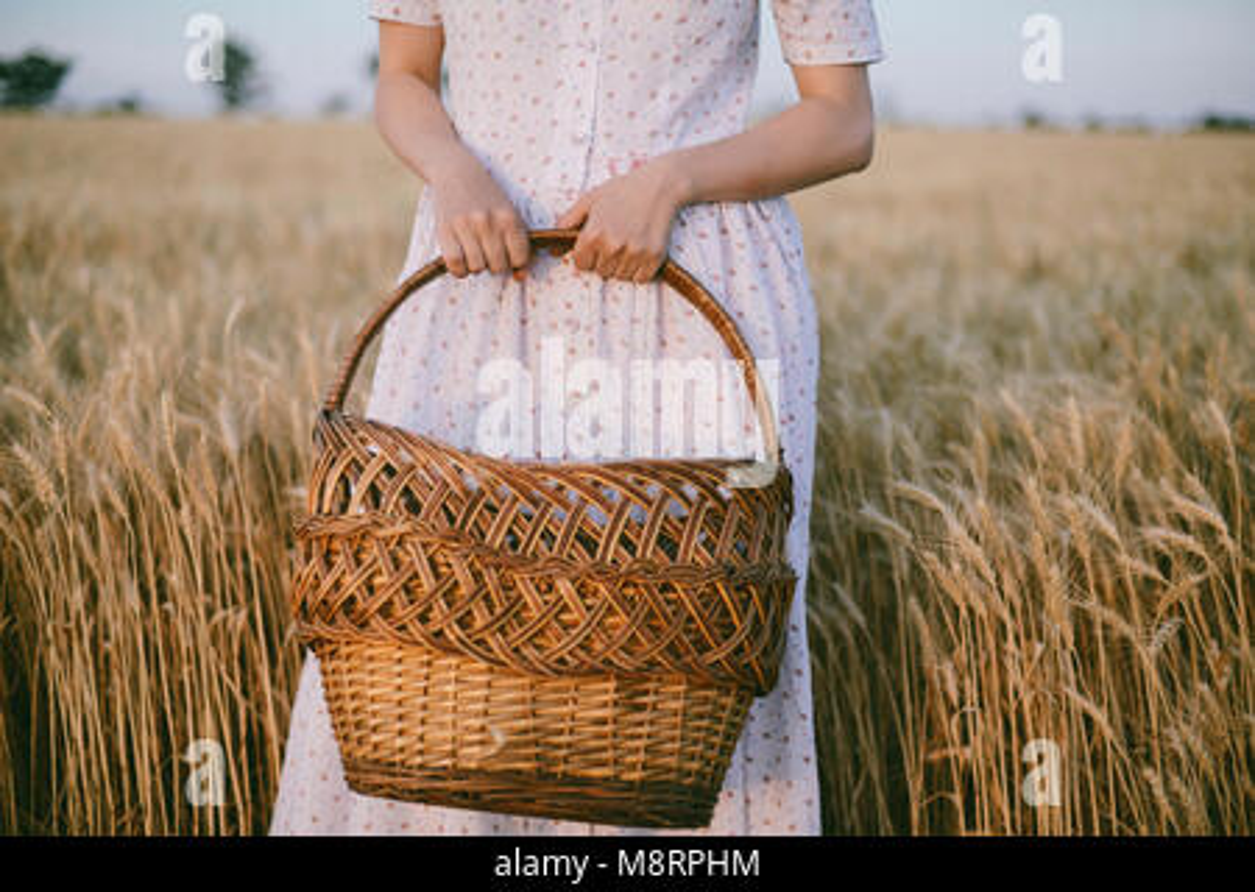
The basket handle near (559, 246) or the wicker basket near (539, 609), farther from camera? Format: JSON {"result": "basket handle"}
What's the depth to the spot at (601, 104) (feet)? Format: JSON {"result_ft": 4.9}
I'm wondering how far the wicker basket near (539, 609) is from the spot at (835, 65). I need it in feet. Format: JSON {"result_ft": 2.0}
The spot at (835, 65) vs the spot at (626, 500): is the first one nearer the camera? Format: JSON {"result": false}
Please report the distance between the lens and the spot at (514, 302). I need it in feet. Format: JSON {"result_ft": 5.1}
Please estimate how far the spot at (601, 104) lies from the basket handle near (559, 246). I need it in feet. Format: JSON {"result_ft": 0.5}
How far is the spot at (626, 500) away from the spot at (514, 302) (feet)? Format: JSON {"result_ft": 1.2}
